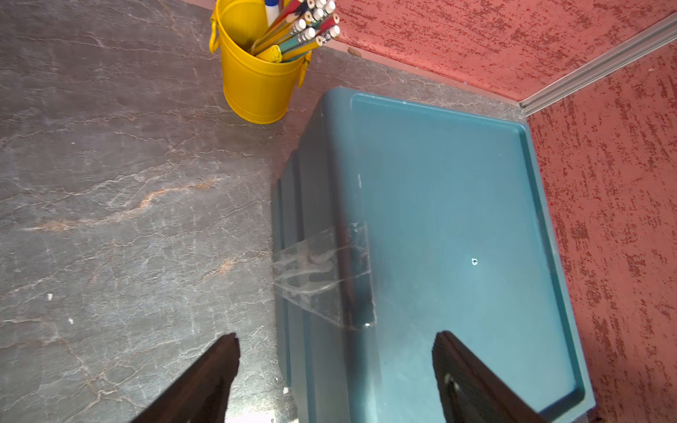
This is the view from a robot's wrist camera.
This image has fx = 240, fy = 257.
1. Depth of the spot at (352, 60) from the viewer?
The spot at (352, 60) sits 17.1 inches from the camera.
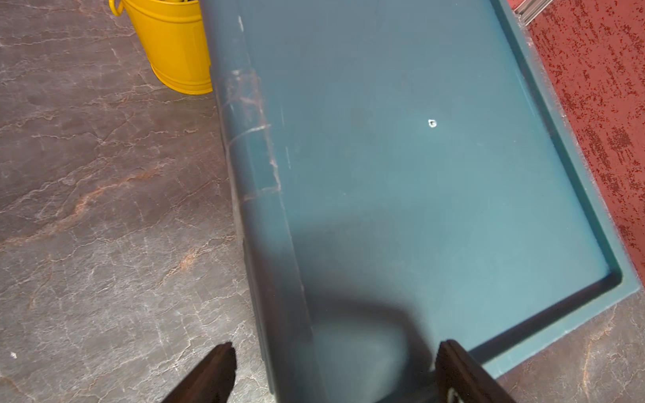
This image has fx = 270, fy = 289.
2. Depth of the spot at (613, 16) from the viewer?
The spot at (613, 16) sits 19.2 inches from the camera.
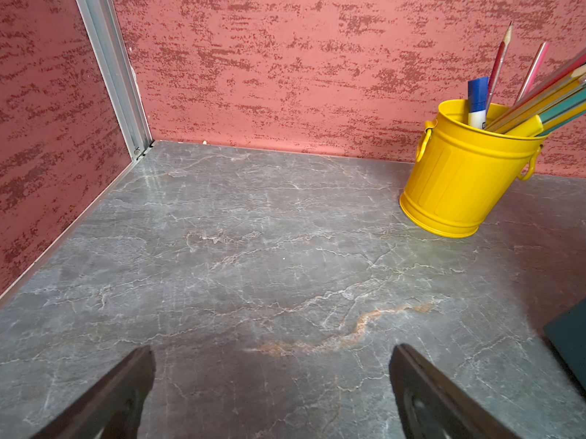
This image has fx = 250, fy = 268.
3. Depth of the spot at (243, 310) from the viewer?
The spot at (243, 310) sits 8.4 inches from the camera.
